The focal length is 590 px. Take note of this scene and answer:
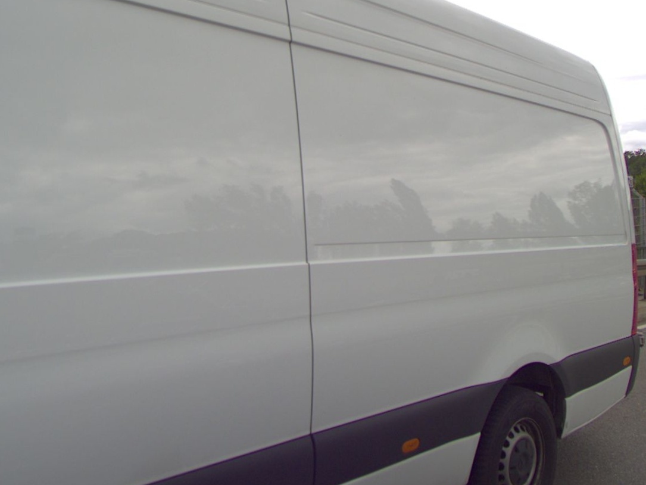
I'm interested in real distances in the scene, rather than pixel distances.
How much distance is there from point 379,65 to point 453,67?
49cm

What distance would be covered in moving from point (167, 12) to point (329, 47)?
0.73 metres

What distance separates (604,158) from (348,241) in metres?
2.27

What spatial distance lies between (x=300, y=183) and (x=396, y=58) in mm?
832

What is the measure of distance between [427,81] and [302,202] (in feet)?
3.26

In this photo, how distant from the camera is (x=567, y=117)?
11.3 ft

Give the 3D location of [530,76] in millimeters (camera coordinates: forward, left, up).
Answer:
(3261, -1143, 885)

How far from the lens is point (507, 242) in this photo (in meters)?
2.90

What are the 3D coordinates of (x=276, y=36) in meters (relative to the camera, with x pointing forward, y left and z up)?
(1.96, 0.16, 0.67)

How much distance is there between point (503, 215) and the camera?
2.92m

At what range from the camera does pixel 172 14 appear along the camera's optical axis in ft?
5.69

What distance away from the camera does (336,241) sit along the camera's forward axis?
86.3 inches

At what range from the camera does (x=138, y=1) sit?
1.76m

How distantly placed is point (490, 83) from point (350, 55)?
960mm

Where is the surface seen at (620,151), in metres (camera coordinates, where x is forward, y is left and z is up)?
(3.86, -1.93, 0.57)

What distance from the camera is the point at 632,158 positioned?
396 cm

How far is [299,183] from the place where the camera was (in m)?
1.94

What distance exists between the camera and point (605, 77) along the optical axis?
392cm
